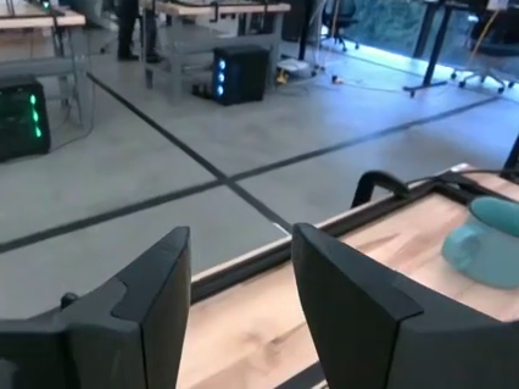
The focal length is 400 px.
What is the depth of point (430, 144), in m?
3.125
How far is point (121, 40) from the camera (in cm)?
476.3
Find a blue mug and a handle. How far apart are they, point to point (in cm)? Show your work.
Blue mug: at (496, 246), depth ≈ 53.7 cm
Handle: at (461, 244), depth ≈ 55.5 cm
Difference across the image ≈ 3.8 cm
Depth difference = 55.5 − 53.7 = 1.8 cm
Straight-line distance = √(difference across the image² + depth difference²) = √(3.8² + 1.8²) = 4.2 cm
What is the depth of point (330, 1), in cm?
534.2
